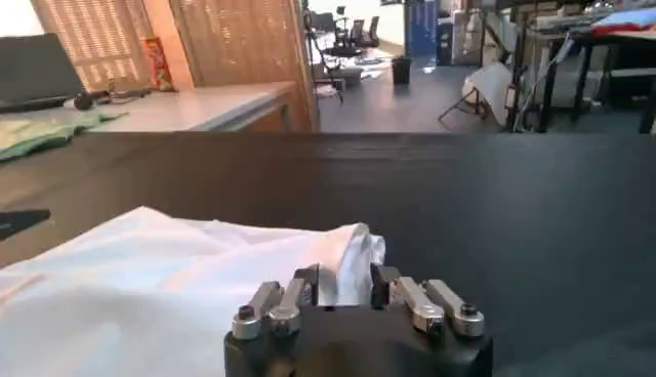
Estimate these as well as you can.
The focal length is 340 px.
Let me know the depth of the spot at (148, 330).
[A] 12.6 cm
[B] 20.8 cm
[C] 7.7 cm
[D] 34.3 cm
[B]
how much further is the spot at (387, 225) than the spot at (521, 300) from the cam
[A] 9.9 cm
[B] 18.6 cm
[A]
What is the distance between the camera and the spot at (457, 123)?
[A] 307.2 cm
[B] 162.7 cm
[A]
